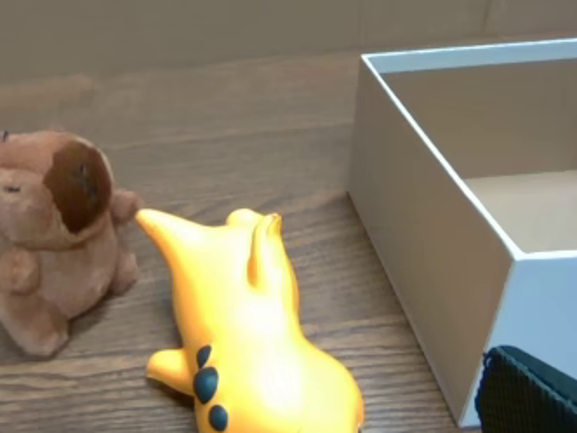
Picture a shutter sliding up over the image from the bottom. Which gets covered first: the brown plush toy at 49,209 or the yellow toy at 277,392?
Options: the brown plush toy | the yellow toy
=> the yellow toy
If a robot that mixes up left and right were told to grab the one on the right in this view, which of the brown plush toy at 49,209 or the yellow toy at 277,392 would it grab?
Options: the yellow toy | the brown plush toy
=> the brown plush toy
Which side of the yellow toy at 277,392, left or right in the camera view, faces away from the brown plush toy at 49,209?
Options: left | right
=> right
